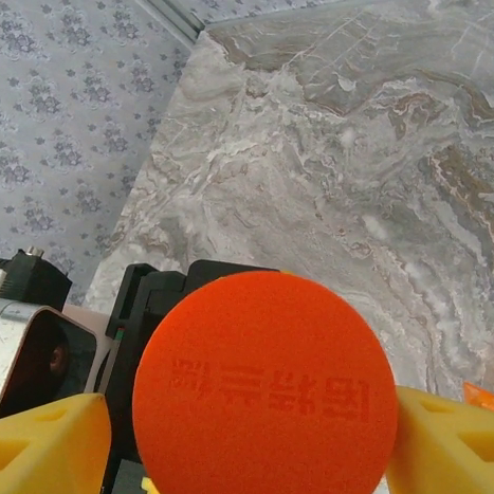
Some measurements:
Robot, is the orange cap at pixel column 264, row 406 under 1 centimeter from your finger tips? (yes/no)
No.
